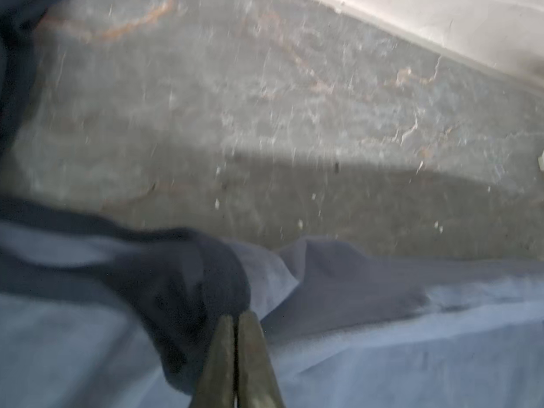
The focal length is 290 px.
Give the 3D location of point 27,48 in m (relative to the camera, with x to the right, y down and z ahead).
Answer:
(-0.157, -0.093, 0.161)

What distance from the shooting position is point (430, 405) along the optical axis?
265 mm

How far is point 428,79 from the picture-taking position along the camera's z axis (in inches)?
14.52

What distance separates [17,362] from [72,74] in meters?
0.165

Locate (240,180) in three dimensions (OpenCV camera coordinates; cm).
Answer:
(-2.6, -1.8, 22.9)

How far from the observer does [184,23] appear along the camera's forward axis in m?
0.229

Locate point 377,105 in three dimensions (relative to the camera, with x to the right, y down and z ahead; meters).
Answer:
(0.111, -0.099, 0.319)

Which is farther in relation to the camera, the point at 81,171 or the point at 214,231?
the point at 214,231

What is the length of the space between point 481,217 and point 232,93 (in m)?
0.307

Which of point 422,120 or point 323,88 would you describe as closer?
point 323,88

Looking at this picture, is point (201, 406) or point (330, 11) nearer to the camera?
point (201, 406)

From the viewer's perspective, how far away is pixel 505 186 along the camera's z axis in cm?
39.4

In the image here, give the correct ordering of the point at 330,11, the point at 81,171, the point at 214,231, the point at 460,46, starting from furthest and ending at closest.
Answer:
the point at 460,46
the point at 330,11
the point at 214,231
the point at 81,171

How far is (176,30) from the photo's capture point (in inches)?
8.85

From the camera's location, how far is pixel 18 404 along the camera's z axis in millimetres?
138

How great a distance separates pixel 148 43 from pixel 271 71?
0.360ft

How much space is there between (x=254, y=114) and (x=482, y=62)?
14.89 inches

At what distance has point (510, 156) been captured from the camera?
1.360 feet

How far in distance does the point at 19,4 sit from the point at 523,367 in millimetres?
507

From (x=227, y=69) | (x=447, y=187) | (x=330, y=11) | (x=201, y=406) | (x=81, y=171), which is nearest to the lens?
(x=201, y=406)

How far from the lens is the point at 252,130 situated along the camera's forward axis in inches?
9.54

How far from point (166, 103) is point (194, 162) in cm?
4.9

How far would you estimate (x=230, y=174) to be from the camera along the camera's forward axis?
22.6 cm
